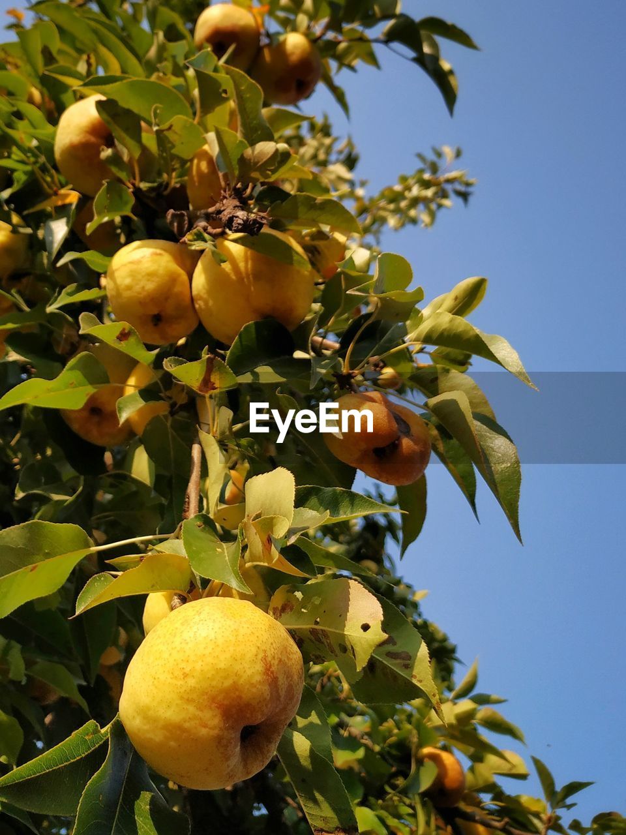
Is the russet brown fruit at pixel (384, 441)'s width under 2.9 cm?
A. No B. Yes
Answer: A. No
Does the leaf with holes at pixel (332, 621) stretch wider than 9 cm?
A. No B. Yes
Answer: A. No
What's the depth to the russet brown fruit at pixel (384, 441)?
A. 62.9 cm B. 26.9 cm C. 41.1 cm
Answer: A. 62.9 cm
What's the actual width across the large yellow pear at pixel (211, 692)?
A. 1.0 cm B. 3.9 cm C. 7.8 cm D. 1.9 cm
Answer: C. 7.8 cm
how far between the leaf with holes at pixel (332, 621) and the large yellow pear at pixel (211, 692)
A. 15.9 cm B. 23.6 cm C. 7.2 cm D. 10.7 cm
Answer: C. 7.2 cm
